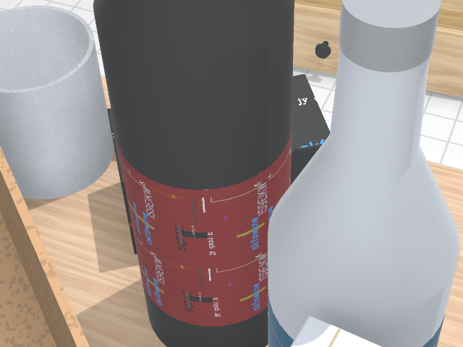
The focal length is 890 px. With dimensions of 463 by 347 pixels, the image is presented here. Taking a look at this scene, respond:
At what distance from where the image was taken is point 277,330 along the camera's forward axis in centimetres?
37.8

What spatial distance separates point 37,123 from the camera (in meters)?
0.572

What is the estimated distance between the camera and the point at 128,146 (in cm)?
42.0

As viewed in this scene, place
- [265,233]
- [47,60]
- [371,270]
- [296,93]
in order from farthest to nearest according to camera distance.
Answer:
[47,60], [296,93], [265,233], [371,270]

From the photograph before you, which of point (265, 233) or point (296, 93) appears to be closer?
point (265, 233)

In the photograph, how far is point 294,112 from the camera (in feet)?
1.881

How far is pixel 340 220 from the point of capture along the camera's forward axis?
319mm

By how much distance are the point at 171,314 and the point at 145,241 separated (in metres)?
0.057

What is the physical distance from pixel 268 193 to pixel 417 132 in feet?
0.478

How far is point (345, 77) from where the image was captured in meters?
0.287

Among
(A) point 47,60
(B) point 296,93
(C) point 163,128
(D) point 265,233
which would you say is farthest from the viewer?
(A) point 47,60

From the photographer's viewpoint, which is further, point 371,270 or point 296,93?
point 296,93

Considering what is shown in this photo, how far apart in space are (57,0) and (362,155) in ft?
5.230

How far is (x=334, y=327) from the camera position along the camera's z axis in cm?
32.5

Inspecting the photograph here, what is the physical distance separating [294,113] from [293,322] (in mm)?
236

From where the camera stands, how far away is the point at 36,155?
1.946 feet

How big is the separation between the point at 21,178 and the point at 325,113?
99.7 centimetres

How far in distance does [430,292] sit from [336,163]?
6.4 cm

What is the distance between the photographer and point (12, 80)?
64.7 centimetres

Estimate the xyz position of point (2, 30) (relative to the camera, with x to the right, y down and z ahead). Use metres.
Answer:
(-0.158, -0.099, 0.615)

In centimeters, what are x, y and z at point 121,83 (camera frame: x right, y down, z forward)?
(-4.8, -3.9, 38.8)

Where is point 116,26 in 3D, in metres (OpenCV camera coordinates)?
(-0.047, -0.061, 0.369)

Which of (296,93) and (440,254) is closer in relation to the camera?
(440,254)
